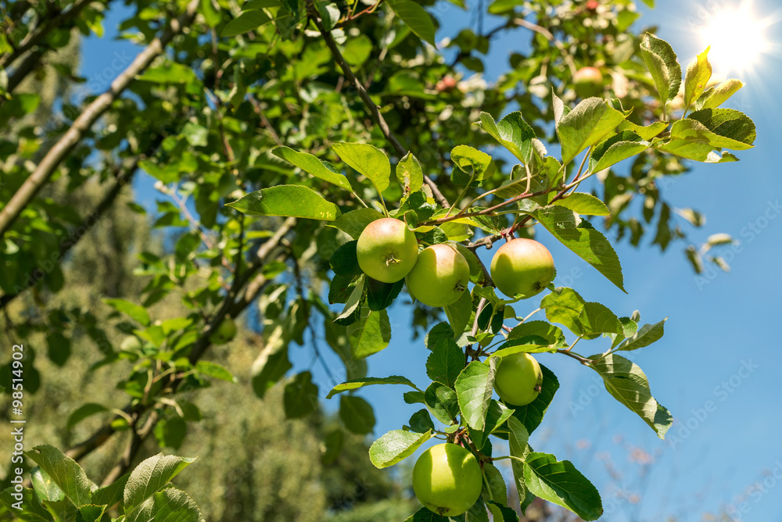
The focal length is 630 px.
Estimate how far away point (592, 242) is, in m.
0.499
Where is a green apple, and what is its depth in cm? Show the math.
Pixel: (447, 479)
Opposite edges: (434, 446), (460, 514)
Apparent size = sqrt((460 - 434)**2 + (514 - 446)**2) = 73 px
Physical size ~ 5.5 cm
Depth = focal length * physical size / apparent size = 630 * 5.5 / 73 = 47.5 cm
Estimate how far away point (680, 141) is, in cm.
48.0
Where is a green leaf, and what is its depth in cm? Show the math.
Pixel: (287, 203)
Opposite edges: (227, 203), (338, 209)
Apparent size = sqrt((338 - 227)**2 + (209 - 203)**2) = 111 px
Physical size ~ 9.2 cm
Depth = focal length * physical size / apparent size = 630 * 9.2 / 111 = 52.2 cm
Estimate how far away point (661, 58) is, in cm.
50.6
